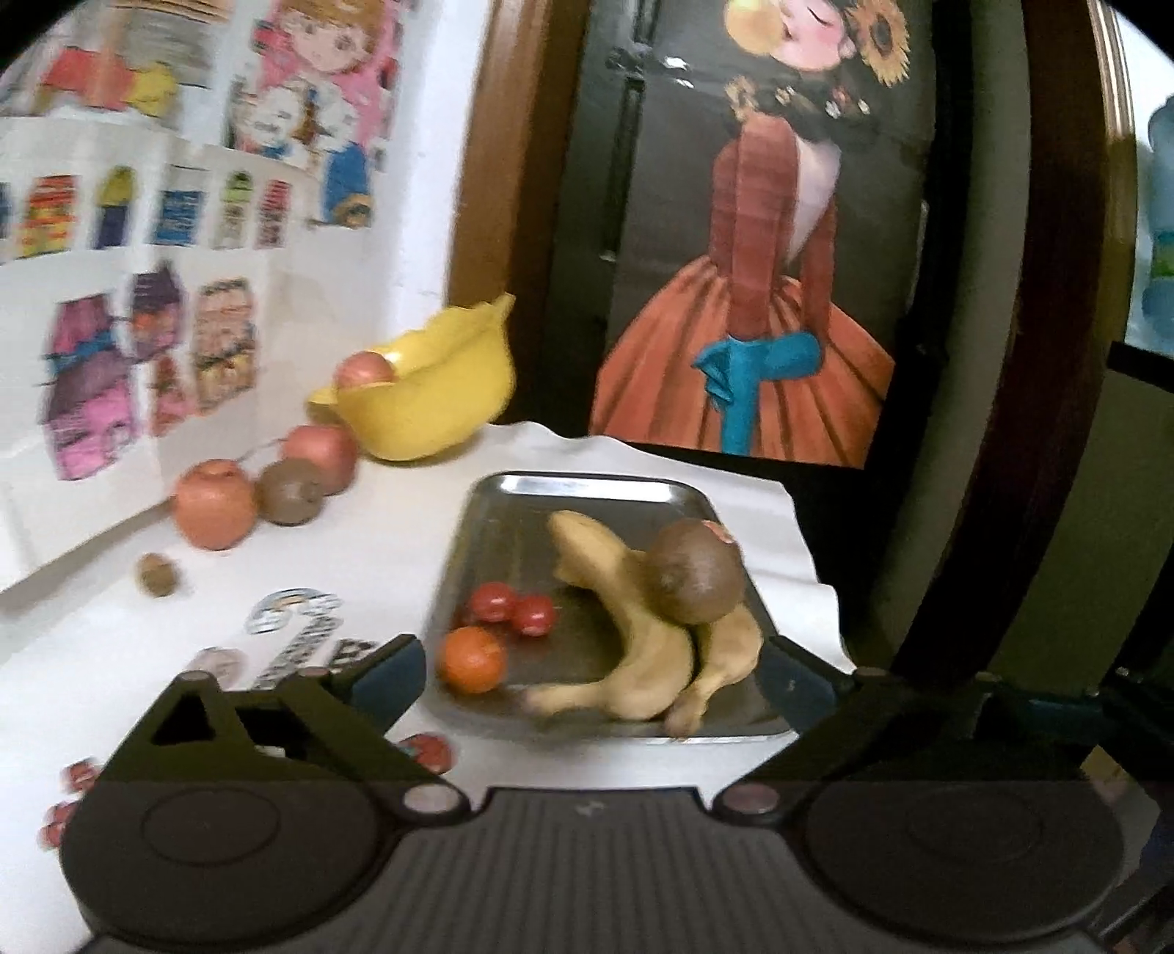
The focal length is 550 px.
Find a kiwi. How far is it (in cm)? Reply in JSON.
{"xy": [695, 577], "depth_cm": 26.5}
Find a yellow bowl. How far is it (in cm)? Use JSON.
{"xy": [454, 369], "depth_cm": 43.8}
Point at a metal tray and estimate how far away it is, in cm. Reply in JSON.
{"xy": [503, 541], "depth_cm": 40.4}
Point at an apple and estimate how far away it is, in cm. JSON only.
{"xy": [213, 508], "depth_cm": 30.5}
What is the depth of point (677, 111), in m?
0.706
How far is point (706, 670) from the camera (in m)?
0.263
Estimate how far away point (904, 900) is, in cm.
3.5
